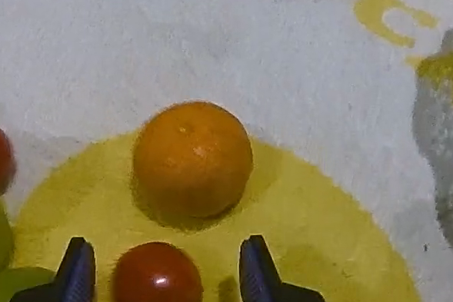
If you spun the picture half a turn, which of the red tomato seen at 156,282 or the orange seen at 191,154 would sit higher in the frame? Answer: The red tomato
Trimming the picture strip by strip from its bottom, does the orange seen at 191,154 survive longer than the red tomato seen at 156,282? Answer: Yes
